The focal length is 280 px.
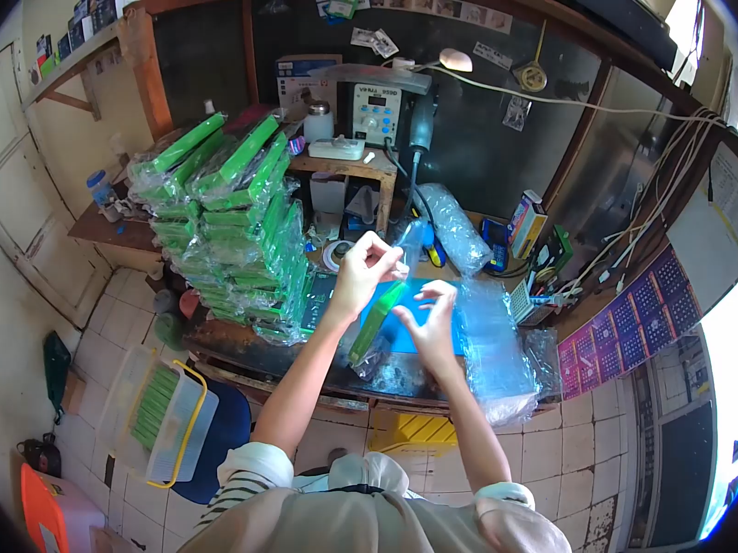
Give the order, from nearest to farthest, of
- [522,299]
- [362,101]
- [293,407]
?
[293,407] → [362,101] → [522,299]

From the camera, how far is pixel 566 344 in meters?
0.549

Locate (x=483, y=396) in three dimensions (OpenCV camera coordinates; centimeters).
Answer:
(24.3, 25.6, 53.2)

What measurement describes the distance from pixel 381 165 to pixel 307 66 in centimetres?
27.1

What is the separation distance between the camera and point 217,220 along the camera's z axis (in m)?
0.375

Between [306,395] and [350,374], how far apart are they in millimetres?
241

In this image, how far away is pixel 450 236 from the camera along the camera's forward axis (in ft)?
2.169

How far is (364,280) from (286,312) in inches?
10.85

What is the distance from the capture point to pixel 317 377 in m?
0.340

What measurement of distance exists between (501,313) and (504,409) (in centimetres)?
24.4

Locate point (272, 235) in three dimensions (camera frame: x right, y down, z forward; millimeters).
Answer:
(-167, -71, 469)

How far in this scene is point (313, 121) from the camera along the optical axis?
466 millimetres

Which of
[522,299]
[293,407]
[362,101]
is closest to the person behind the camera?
[293,407]

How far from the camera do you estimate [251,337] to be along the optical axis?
1.901ft

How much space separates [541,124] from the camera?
595 millimetres

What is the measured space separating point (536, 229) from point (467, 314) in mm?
310

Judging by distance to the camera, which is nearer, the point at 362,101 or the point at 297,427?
the point at 297,427

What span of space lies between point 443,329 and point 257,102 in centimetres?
70.7

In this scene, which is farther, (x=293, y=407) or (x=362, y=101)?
(x=362, y=101)

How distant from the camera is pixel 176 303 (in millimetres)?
1227

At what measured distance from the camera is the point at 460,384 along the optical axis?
354 mm

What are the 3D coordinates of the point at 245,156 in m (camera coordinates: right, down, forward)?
(-0.175, -0.169, 0.346)
